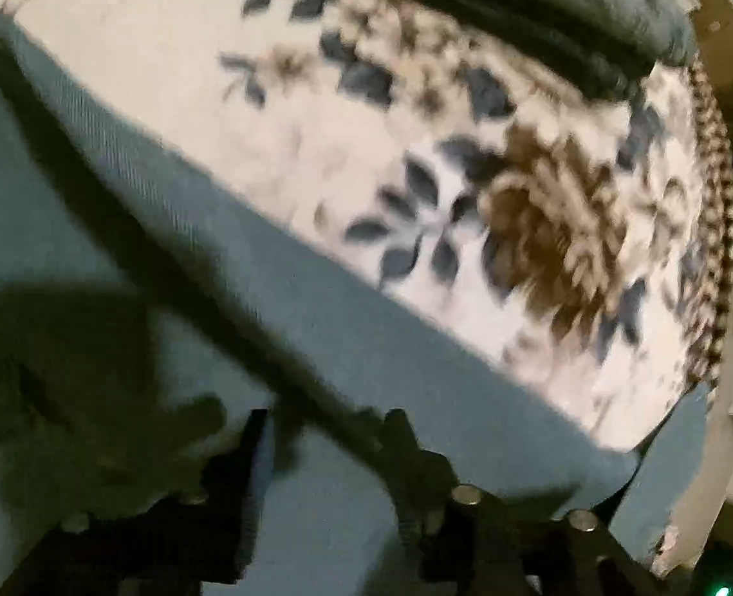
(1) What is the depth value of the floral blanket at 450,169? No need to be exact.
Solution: 0.22 m
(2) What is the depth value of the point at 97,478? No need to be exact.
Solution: 0.15 m
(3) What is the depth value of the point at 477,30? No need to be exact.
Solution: 0.23 m
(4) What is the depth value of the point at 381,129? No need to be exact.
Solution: 0.21 m
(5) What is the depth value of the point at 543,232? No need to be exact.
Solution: 0.24 m
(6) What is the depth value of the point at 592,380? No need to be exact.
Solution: 0.27 m
